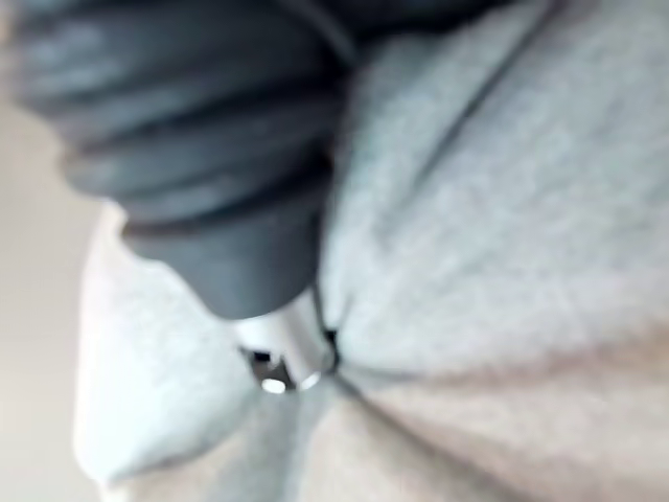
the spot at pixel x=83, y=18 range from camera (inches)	3.6
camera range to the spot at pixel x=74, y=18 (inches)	3.6
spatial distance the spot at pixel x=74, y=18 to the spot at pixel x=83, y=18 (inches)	0.1
